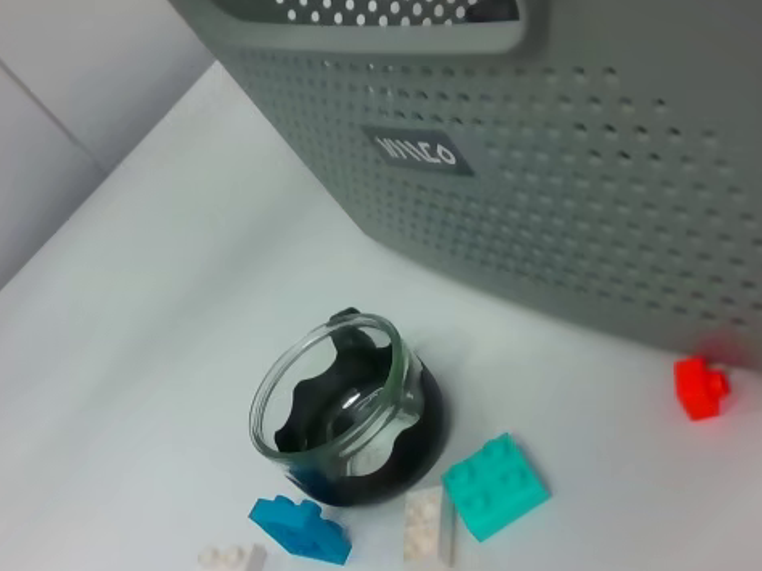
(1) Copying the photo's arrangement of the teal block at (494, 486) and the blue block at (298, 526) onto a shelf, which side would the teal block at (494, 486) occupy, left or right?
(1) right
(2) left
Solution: 1
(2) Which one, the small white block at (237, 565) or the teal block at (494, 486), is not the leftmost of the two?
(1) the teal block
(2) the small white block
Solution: 1
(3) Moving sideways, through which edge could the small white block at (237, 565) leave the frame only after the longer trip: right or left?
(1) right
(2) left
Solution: 1
